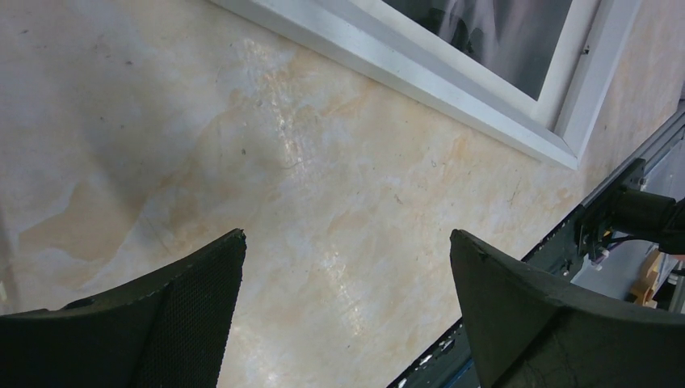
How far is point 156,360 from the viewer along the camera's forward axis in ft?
0.260

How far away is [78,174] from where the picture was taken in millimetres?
132

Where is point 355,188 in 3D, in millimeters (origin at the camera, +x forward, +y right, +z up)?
(215, 5, 3)

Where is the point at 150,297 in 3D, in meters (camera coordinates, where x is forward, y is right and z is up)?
(0.078, -0.045, -0.023)

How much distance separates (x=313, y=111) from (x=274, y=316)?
0.397 feet

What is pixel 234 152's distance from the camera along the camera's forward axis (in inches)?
6.49

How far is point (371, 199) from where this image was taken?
22.6cm

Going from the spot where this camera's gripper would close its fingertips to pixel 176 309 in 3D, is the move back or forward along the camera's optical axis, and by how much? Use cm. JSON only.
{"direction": "back", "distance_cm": 6.1}

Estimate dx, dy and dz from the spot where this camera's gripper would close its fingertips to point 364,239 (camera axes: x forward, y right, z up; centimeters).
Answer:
(8.4, 1.1, -1.1)

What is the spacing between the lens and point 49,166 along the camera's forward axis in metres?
0.126

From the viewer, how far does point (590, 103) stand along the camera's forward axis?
31.6 cm

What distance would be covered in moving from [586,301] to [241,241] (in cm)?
11.4

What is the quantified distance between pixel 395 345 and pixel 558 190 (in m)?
0.262

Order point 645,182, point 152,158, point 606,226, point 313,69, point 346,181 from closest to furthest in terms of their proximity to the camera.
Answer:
point 152,158 < point 313,69 < point 346,181 < point 606,226 < point 645,182

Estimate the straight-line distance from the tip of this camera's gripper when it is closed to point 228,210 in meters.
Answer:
0.064

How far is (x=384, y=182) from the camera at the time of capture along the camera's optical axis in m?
0.229

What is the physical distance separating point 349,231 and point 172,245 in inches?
4.05

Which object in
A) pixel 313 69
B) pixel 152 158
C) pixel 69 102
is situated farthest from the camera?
pixel 313 69

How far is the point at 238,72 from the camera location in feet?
0.509

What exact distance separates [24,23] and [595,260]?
0.662m

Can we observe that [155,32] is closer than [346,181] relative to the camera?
Yes

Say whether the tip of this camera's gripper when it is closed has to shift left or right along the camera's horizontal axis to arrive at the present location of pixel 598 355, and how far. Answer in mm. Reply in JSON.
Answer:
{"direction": "right", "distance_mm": 44}

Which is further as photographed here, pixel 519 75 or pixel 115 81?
pixel 519 75

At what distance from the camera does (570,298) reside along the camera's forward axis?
0.079m

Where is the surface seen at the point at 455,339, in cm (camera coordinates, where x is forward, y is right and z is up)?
(35.0, 10.8, -14.7)

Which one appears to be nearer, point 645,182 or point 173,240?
point 173,240

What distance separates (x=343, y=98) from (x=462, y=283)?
4.51 inches
